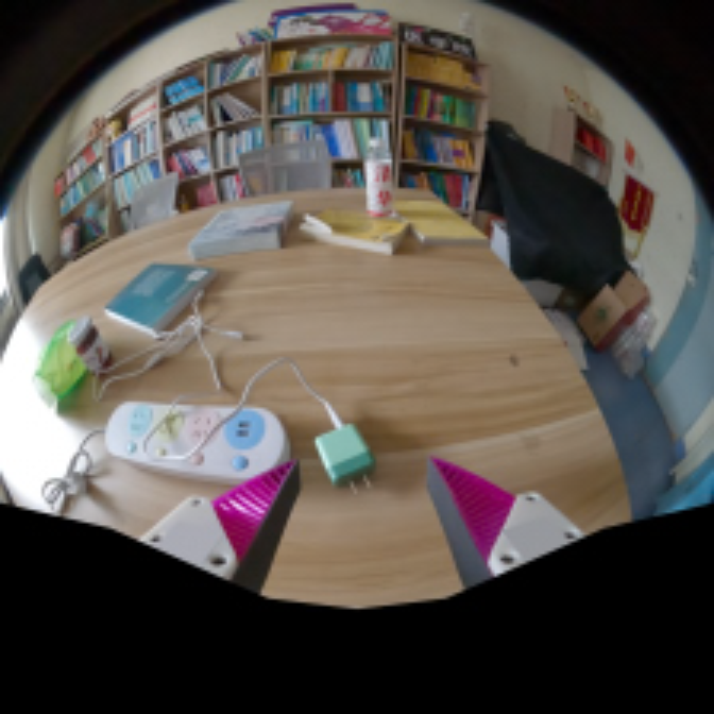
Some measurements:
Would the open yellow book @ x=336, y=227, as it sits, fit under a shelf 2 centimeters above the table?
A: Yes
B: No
B: No
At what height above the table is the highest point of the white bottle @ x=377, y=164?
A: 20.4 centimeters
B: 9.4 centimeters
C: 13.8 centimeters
A: 20.4 centimeters
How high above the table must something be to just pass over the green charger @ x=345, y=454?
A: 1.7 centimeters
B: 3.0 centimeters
B: 3.0 centimeters
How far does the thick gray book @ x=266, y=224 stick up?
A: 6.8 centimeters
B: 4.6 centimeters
B: 4.6 centimeters
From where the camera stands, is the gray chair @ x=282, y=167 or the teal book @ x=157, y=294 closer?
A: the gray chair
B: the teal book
B: the teal book
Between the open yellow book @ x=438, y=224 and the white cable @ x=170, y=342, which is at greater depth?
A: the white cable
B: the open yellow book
B: the open yellow book
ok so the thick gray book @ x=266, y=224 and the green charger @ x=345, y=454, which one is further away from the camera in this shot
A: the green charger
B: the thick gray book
B: the thick gray book
